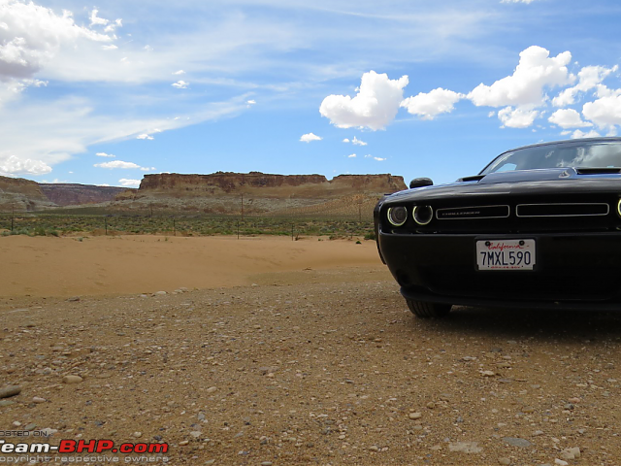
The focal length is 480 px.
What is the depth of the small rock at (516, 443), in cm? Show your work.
Opposite edges: (502, 440), (531, 443)
True size ≈ 10.6 cm
Size in pixels = √((531 - 502)² + (443 - 440)²) = 29 px
Distance = focal length · true size / size in pixels = 480 · 10.6 / 29 = 175.4 cm
